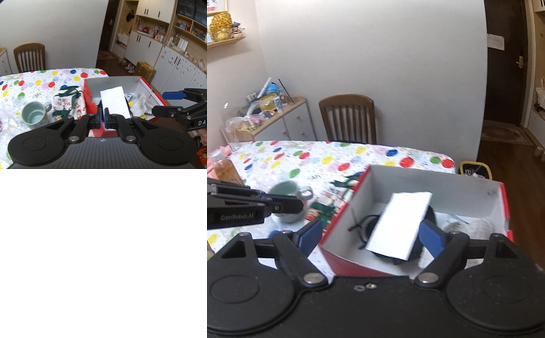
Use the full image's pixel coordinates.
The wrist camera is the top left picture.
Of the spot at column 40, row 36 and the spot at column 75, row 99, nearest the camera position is the spot at column 75, row 99.
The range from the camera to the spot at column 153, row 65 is 1783 millimeters.
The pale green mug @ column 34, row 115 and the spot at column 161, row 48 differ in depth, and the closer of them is the pale green mug @ column 34, row 115.
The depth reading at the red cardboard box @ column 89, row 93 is 297 millimeters.
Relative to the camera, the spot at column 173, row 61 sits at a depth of 1365 millimeters.
